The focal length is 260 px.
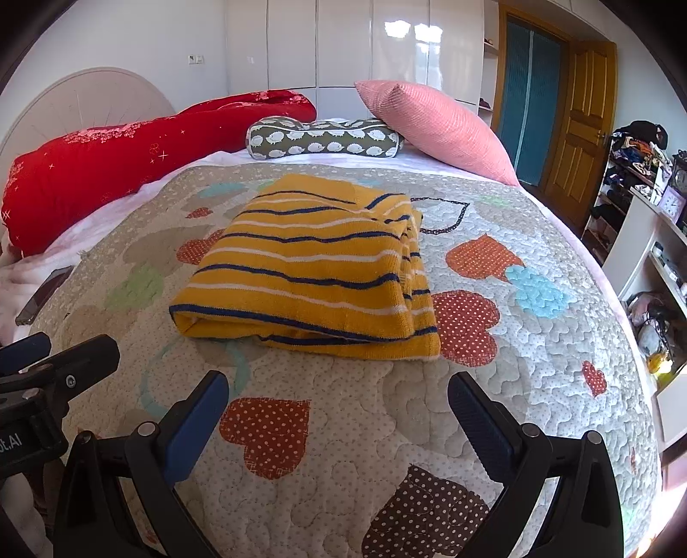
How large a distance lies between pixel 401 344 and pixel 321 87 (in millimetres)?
2193

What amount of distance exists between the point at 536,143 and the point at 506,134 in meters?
0.417

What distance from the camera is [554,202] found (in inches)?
77.42

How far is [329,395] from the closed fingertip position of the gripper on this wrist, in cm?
5.0

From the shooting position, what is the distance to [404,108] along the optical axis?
1.364 feet

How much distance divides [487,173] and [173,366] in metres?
0.721

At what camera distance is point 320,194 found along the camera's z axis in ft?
0.894

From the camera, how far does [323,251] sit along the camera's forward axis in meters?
0.203

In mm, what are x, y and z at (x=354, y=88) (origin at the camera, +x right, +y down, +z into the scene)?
(120, -1587, 1561)

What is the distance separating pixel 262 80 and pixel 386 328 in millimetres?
2400

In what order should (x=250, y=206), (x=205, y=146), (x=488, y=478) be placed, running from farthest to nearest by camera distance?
(x=205, y=146) > (x=250, y=206) > (x=488, y=478)

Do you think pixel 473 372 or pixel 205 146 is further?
pixel 205 146

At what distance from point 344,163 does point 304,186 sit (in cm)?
31.9

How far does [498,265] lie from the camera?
276 mm

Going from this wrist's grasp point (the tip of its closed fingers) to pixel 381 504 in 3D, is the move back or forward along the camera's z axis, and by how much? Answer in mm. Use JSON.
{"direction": "back", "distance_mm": 19}

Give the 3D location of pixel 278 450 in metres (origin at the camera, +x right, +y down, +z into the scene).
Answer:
(-0.036, 0.092, 0.135)

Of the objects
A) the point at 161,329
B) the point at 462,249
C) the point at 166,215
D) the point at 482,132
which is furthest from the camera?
the point at 482,132

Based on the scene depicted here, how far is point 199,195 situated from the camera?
0.439m

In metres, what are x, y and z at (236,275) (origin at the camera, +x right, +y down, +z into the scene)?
(-0.076, -0.015, 0.186)

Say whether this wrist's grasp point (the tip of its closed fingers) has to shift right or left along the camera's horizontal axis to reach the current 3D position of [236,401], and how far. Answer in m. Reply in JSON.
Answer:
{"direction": "left", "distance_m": 0.069}

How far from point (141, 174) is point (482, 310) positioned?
80.1cm

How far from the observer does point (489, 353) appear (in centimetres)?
19.1

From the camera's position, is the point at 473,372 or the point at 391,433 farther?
the point at 473,372

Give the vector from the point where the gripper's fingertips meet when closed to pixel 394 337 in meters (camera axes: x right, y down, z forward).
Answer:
(0.034, -0.010, 0.033)

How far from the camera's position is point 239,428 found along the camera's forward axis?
5.67 inches

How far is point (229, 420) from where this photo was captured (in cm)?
14.7
